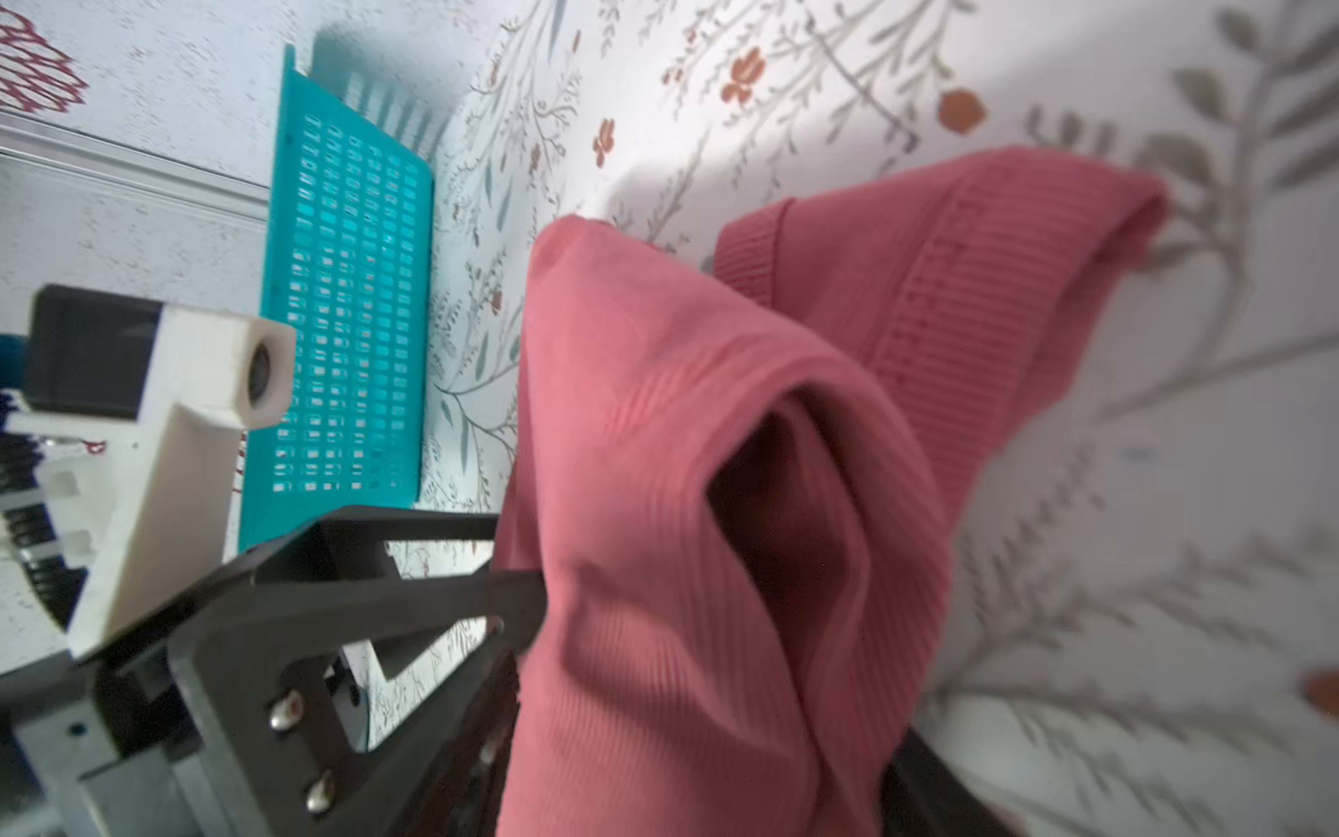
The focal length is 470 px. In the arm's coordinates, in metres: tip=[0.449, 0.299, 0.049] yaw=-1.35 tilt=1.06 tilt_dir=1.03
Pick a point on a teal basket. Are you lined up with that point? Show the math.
Teal basket: pixel (351, 193)
Where the gripper would land, going straight down: (758, 645)
Error right in the image ≈ -0.316 m
Error up in the image ≈ 0.243 m
Image right, in the arm's axes = (cos(yaw), sin(yaw)) = (cos(-1.35), sin(-1.35)) = (0.219, -0.976)
Image up, in the arm's axes = (-sin(yaw), cos(yaw)) = (0.976, 0.219)
Move = error right · image right + error up · image up = -0.316 · (0.219, -0.976) + 0.243 · (0.976, 0.219) = (0.168, 0.362) m
New position = tip + move = (0.449, 0.299) + (0.168, 0.362) = (0.617, 0.661) m
Distance to move = √(0.168² + 0.362²) = 0.399 m
Lined up (within 0.02 m)? 0.399 ≥ 0.02, so no
